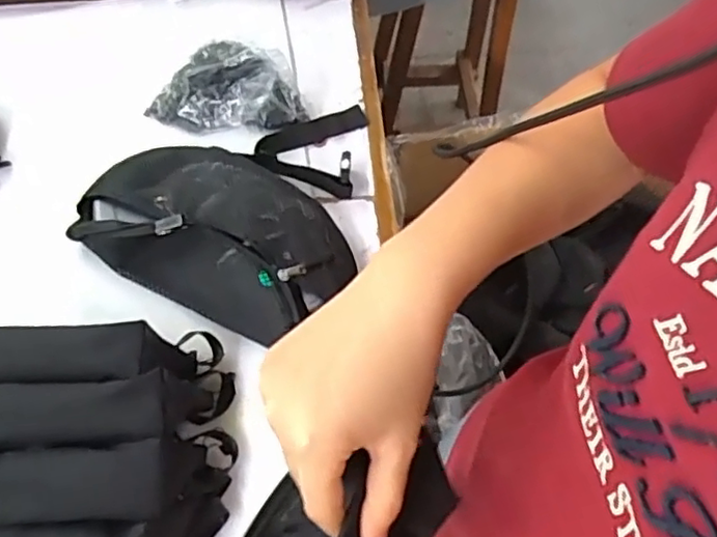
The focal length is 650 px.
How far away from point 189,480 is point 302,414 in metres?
0.26

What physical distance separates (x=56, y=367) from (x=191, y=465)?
12.9 cm

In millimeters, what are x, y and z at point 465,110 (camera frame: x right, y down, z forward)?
(257, -388, 1619)

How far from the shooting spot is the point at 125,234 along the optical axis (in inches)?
21.88

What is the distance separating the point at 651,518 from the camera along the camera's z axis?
0.764 feet

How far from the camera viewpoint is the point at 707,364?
8.65 inches

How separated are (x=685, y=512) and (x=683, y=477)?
0.01 m

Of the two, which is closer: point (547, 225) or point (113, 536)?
point (547, 225)

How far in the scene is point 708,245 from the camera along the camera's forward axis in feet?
0.75

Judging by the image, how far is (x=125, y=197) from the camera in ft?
1.93

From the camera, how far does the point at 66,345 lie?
0.49 metres

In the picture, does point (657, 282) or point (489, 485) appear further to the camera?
point (489, 485)

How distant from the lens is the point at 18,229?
0.64 metres

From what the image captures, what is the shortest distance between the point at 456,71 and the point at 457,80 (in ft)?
0.11

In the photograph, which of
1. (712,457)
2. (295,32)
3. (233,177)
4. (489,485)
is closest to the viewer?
(712,457)

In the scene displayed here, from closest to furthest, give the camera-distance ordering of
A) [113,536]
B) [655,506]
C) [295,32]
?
[655,506], [113,536], [295,32]

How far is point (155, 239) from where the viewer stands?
56.1cm

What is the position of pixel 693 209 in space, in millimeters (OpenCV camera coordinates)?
(118, -21, 243)

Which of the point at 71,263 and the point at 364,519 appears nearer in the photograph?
the point at 364,519

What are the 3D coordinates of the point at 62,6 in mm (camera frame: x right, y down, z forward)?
(-363, -321, 766)

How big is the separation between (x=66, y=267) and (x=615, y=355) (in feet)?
1.69

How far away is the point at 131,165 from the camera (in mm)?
621

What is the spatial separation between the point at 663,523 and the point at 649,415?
3.4 cm
